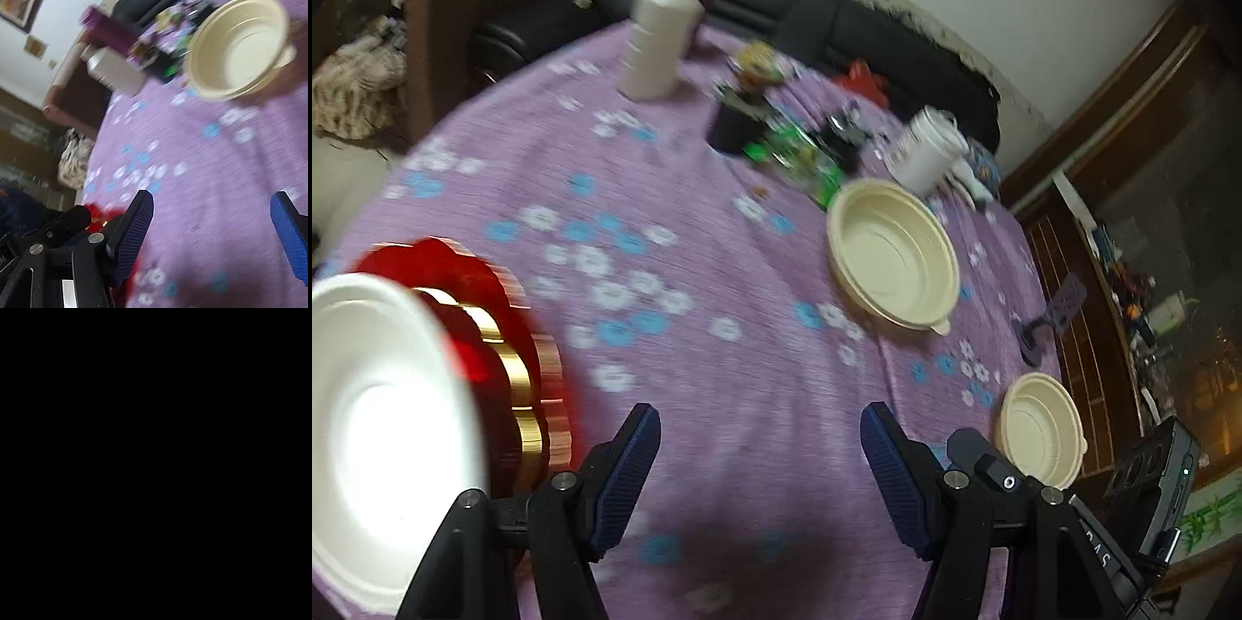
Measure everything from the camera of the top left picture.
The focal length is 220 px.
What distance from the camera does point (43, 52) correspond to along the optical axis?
2.208 metres

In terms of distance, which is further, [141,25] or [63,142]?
[63,142]

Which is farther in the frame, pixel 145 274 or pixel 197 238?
pixel 145 274

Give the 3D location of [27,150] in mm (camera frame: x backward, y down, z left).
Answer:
(-2935, -14, 1940)

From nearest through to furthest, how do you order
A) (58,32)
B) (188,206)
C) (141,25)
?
(188,206), (141,25), (58,32)

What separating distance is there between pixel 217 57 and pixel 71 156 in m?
2.382

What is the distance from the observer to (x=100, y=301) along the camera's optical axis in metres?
0.054

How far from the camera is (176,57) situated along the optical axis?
1.224 ft

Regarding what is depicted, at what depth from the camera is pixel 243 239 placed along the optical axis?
0.182 meters

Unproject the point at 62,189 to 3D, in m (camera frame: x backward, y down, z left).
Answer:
(-3.189, 0.548, 1.437)

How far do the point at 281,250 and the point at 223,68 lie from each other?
0.237 meters

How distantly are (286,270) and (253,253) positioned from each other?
0.035 metres

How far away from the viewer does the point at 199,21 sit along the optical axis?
0.328 metres

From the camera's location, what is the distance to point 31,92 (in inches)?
115.54

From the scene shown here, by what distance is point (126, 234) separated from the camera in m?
0.090

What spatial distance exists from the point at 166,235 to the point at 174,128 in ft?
0.508

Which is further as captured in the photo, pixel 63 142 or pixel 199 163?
pixel 63 142

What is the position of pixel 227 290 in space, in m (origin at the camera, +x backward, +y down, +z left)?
(-0.174, 0.133, -0.061)

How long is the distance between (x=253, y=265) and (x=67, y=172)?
2.570 meters

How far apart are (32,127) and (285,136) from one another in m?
3.576

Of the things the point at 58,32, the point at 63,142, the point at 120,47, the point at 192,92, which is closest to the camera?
the point at 192,92

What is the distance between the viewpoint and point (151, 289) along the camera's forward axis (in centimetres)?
25.1

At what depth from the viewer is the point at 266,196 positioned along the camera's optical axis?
0.178 metres
